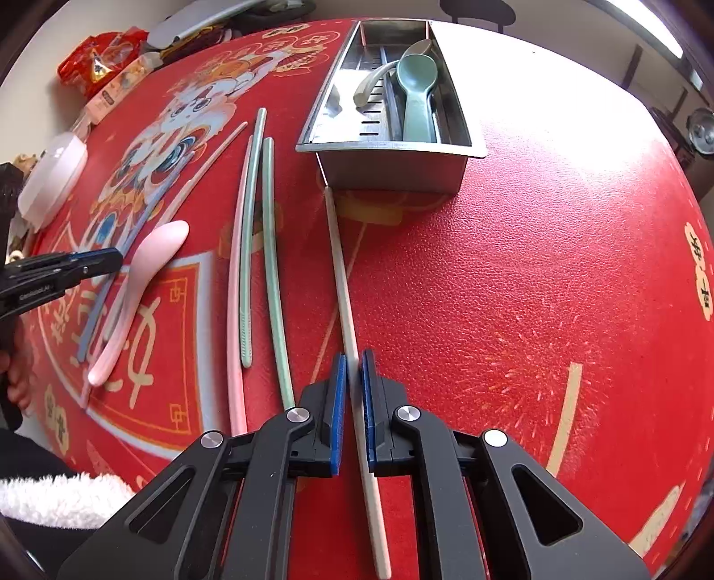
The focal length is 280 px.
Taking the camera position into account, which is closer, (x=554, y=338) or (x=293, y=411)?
(x=293, y=411)

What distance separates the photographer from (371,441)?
0.230ft

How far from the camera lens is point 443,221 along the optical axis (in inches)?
5.75

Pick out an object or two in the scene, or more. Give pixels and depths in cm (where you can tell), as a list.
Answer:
- grey-white spoon [379,75]: 17.8 cm
- steel utensil tray [393,167]: 13.6 cm
- green spoon [417,84]: 16.9 cm
- white lidded dish [51,178]
- cream chopstick [340,267]: 14.3 cm

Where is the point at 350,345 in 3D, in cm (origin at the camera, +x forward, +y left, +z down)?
(12.9, 0.0, 2.3)

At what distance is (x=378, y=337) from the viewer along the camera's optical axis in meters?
0.131

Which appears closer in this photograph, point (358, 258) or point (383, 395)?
point (383, 395)

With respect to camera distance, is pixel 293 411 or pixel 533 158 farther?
pixel 533 158

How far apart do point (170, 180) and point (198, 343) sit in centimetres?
16.8

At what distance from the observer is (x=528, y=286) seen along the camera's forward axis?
5.00 inches

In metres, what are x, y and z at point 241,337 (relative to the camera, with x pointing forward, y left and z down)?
(0.136, 0.058, 0.021)

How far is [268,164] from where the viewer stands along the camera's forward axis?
0.173 metres

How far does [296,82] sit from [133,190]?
0.213 metres

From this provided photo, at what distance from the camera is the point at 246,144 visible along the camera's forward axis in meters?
0.196

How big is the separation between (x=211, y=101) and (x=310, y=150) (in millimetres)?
262

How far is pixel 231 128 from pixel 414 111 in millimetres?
173

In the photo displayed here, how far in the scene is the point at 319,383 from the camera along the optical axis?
0.097 meters

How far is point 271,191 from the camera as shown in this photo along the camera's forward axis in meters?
0.166
